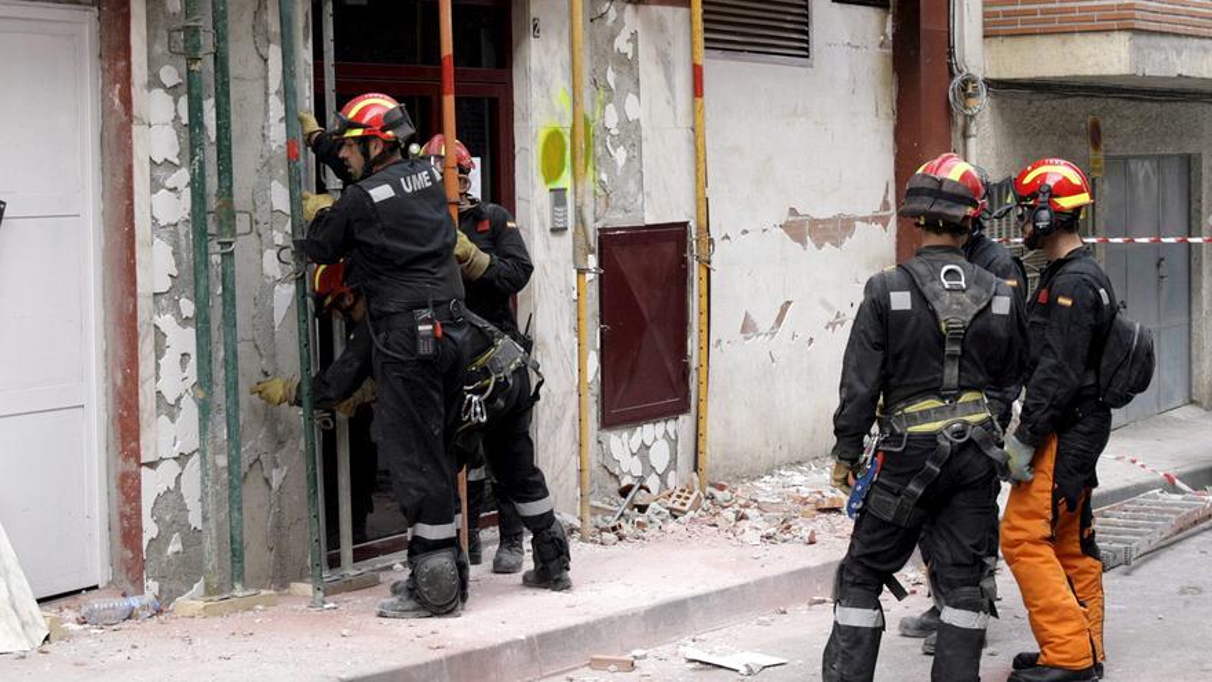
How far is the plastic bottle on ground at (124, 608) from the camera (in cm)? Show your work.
Edges: (79, 615), (160, 605)
Actual size ≈ 34.3 cm
Apparent size = sqrt((160 - 79)^2 + (615 - 605)^2) = 82 px
Focal length ≈ 3150 px
Distance = focal length * actual size / apparent size = 3150 * 34.3 / 82 = 1317.6 cm
